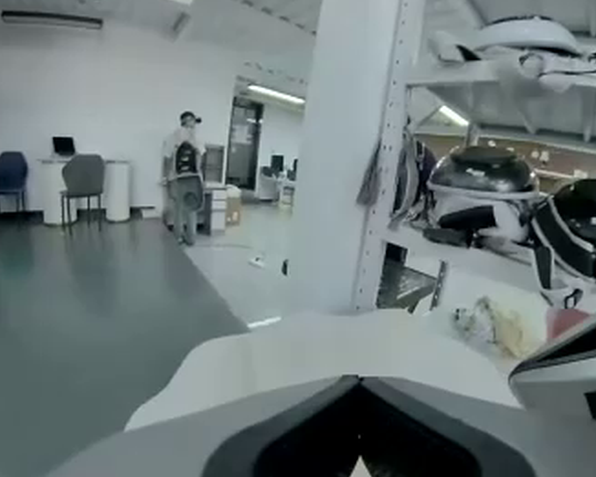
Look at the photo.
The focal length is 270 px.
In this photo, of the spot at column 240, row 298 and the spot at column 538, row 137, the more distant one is the spot at column 240, row 298.
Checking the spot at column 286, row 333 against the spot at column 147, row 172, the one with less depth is the spot at column 286, row 333.
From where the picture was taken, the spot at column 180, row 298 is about 65.7 in away.
